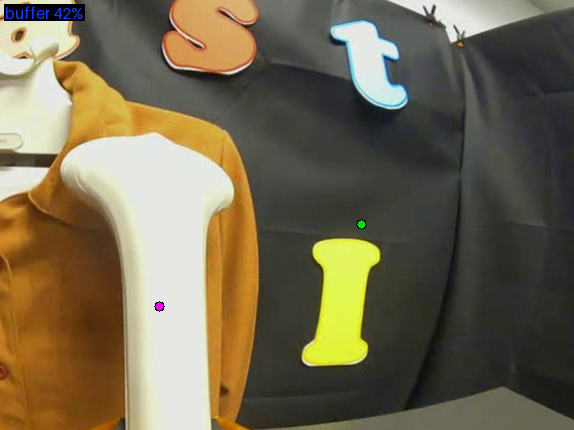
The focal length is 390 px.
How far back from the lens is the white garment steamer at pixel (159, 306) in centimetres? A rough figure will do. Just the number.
11
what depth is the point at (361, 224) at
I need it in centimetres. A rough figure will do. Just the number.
88
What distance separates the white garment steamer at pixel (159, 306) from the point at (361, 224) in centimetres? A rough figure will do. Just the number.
80
